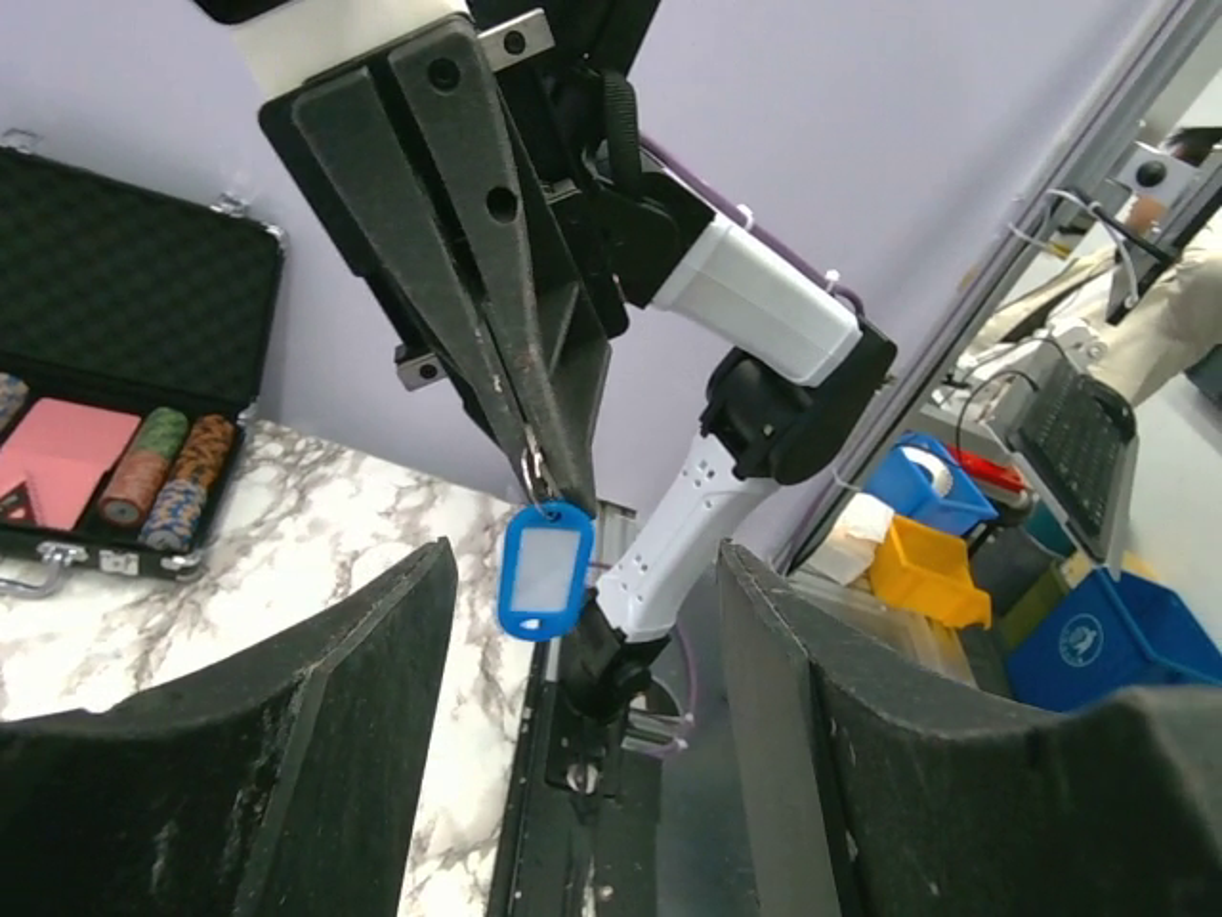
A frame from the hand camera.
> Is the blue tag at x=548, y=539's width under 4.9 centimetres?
Yes
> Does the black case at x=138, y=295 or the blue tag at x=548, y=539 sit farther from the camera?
The black case
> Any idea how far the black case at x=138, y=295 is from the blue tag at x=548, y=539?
~30.4 inches
